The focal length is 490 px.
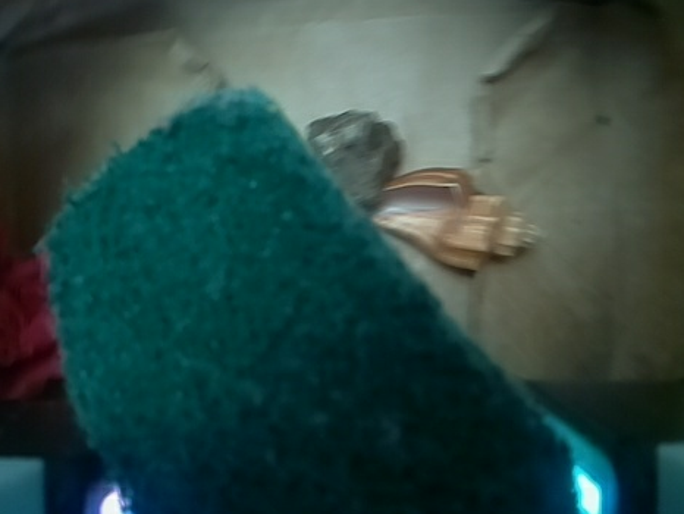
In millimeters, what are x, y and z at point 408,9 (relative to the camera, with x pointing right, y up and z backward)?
(26, 95, -184)

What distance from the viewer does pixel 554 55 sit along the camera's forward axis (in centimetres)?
18.1

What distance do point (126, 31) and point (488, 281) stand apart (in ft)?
0.560

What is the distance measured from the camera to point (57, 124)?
189 mm

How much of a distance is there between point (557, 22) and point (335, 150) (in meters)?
0.104

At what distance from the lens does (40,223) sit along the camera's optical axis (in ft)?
0.625

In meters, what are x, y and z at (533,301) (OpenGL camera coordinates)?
(0.073, -0.017, -0.185)

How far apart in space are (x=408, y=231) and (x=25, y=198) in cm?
15.5

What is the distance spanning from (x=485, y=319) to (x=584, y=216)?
54 millimetres

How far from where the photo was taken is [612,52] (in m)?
0.177

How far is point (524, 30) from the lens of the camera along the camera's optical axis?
18.2 cm

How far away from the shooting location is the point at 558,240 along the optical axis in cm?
18.4

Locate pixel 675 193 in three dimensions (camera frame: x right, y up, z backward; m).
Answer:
(0.116, 0.022, -0.166)

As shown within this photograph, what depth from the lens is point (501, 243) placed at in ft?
0.516

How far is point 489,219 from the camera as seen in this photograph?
6.17 inches

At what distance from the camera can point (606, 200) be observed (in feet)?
0.599

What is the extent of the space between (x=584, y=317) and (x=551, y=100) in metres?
0.083

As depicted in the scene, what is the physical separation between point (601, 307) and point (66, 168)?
217 millimetres
